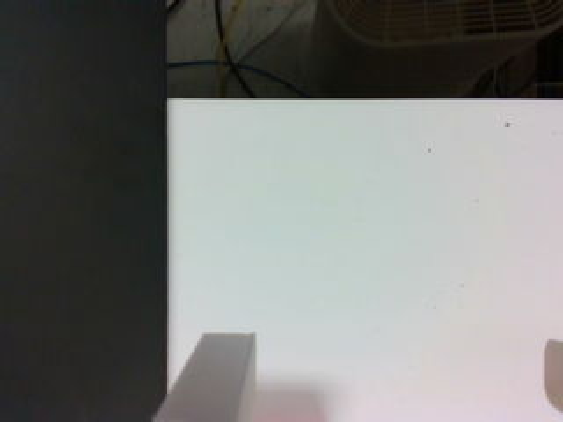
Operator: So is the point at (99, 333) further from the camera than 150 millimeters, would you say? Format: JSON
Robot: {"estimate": true}
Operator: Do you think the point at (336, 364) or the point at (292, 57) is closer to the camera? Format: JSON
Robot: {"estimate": "point at (336, 364)"}
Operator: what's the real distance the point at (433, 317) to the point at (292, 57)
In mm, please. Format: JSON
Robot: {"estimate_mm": 1038}
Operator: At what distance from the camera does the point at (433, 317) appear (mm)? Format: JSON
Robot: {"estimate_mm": 321}
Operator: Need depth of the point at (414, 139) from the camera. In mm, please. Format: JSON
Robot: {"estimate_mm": 317}
